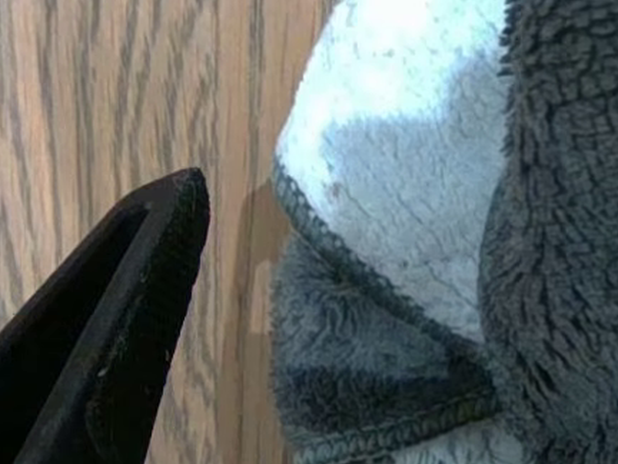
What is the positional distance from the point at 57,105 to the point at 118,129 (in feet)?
0.039

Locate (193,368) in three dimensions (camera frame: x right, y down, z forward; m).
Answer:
(-0.022, 0.026, 0.184)

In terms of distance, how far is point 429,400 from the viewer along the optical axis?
15.9 centimetres

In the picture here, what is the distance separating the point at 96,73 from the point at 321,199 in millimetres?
53

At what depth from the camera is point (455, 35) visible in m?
0.135

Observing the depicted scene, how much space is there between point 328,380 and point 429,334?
0.069 ft

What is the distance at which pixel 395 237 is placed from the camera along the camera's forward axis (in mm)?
143

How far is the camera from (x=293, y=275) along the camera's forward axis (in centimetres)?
16.2

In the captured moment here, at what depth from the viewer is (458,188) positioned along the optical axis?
0.451 ft

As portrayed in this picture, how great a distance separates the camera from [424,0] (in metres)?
0.137

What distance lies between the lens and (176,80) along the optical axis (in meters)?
0.170

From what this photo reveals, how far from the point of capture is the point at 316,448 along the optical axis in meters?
0.165

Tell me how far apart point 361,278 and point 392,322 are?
0.012 meters

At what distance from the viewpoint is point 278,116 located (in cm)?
16.6

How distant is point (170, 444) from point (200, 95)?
0.230 ft

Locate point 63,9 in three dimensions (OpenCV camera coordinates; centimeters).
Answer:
(-4.3, -4.0, 17.2)

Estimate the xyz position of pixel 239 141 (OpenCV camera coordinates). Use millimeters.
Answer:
(-12, -16, 170)
